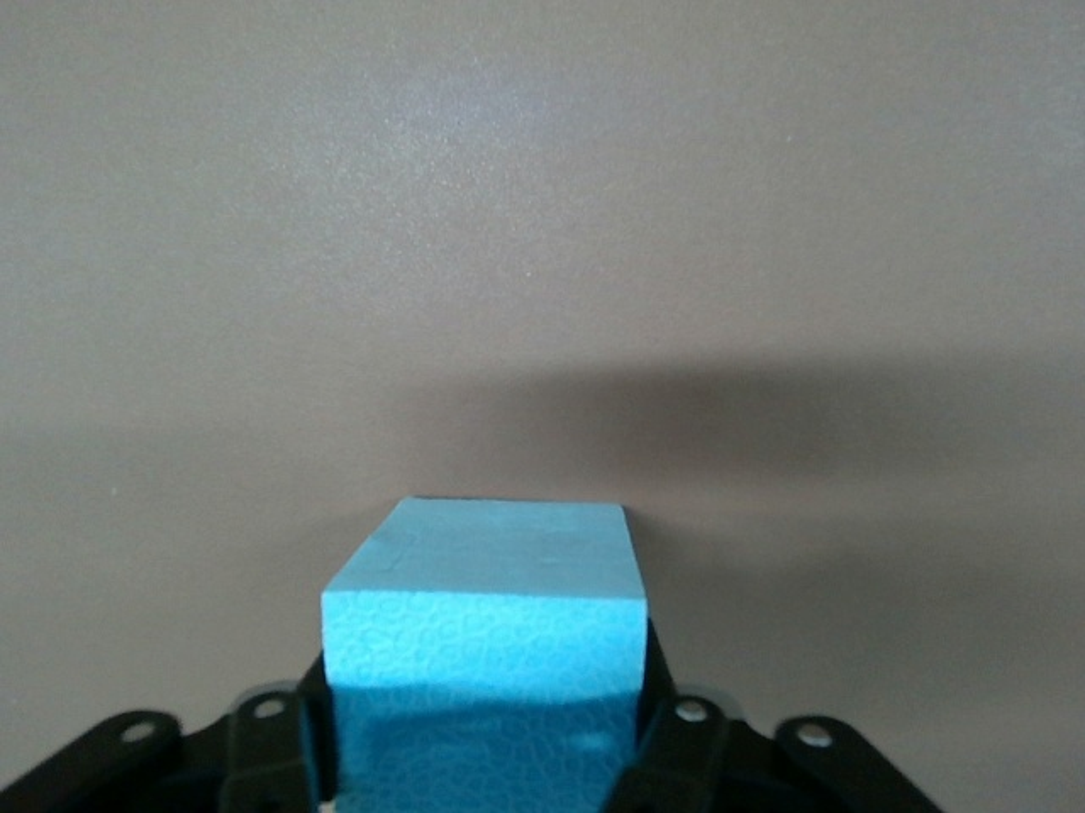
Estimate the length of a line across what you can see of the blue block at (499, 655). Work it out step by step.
True span ~ 5.8 cm
Edges: (324, 655), (643, 655)
Span in the image = 643 - 324 = 319 px
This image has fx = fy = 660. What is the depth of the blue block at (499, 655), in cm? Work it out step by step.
Depth = focal length * true span / span in the image = 660 * 5.8 / 319 = 12.0 cm
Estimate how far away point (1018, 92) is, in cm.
15.0
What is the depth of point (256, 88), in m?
0.164
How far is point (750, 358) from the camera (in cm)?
16.6
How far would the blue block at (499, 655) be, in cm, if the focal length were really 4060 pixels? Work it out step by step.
Depth = focal length * true span / span in the image = 4060 * 5.8 / 319 = 73.8 cm
